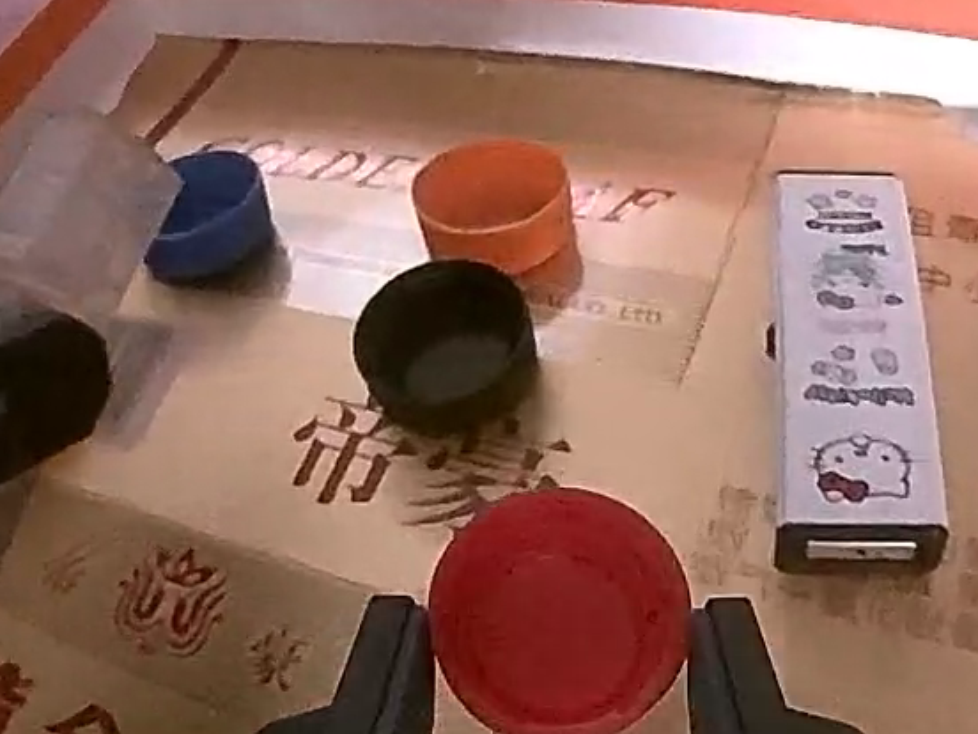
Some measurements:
**The red bottle cap seen at (553,600) is the target. Which way does the small white box seen at (858,488) have to move in the image to reach it, right or left?
a. right b. left**
b

**For grasp planning: is the width of the small white box seen at (858,488) less than 50 millimetres?
a. Yes b. No**
a

**Is the red bottle cap seen at (553,600) too wide for a parallel gripper with a 60 millimetres stroke?
a. Yes b. No**
b

